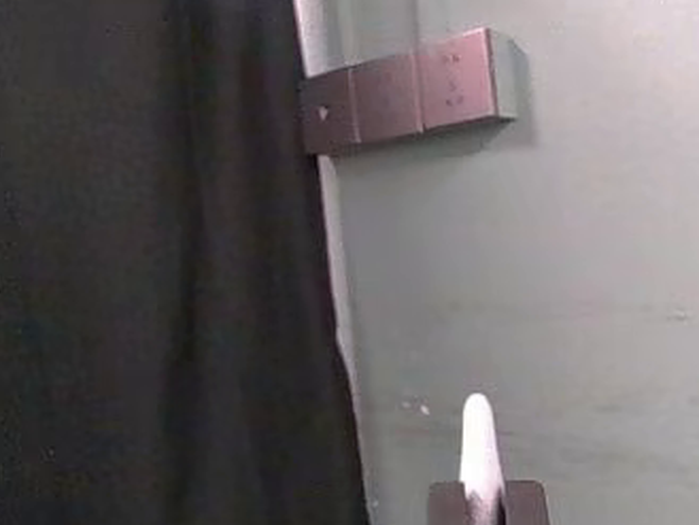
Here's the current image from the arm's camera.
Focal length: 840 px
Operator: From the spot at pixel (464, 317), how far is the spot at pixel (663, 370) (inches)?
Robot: 8.6 inches.
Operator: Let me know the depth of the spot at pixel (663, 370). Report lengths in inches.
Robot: 29.0 inches.
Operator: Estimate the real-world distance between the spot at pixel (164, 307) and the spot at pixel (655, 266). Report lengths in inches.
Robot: 20.2 inches.
